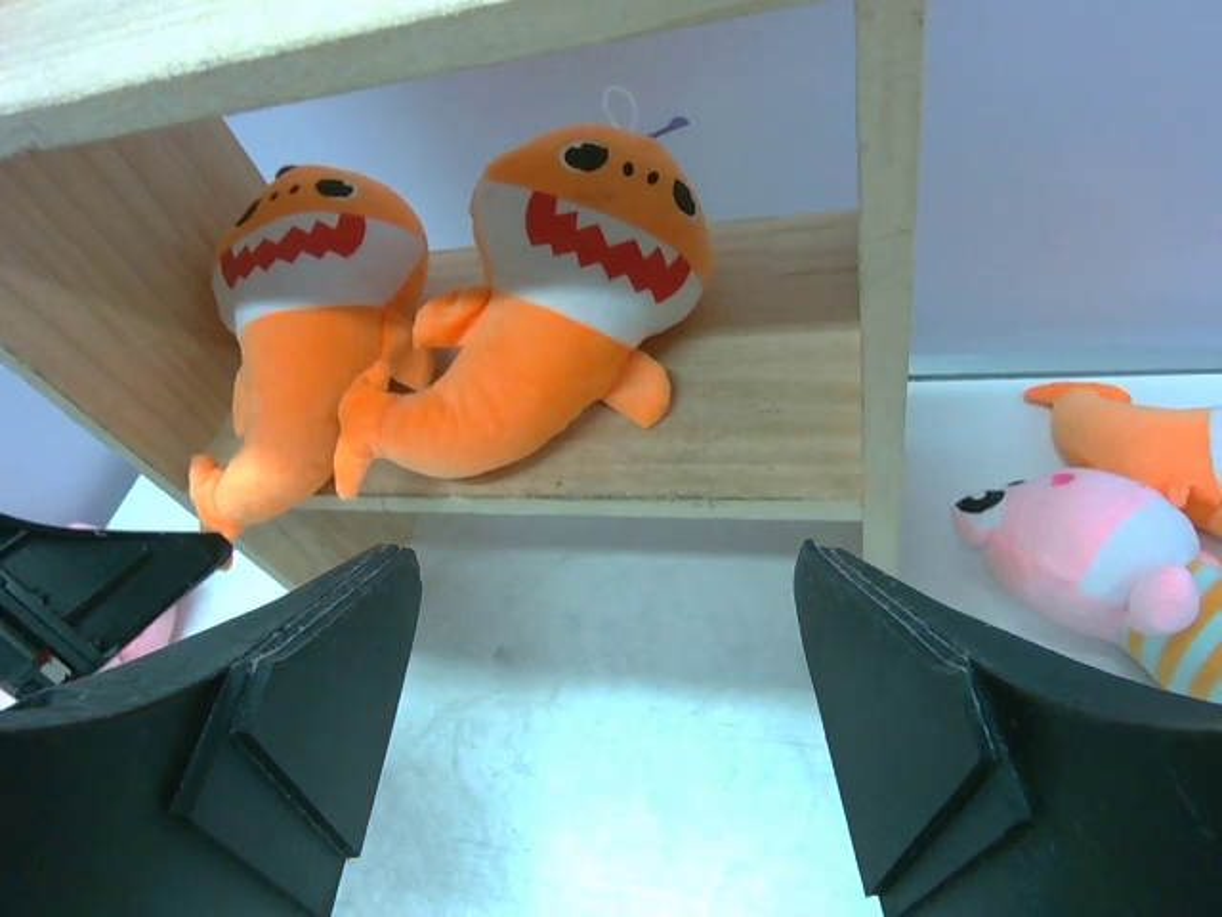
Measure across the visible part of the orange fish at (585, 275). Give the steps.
Physical span ≈ 18.6 cm
Edge pixels: (461, 476), (664, 148)
Span in the image = √((664 - 461)² + (476 - 148)²) = 386 px
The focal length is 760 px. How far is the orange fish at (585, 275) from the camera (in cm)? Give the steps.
Depth = focal length · physical span / span in the image = 760 · 18.6 / 386 = 36.6 cm
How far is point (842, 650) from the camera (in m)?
0.123
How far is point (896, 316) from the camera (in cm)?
22.7
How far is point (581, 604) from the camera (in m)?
0.562
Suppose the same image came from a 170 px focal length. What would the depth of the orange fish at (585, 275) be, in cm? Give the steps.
Depth = focal length · physical span / span in the image = 170 · 18.6 / 386 = 8.2 cm
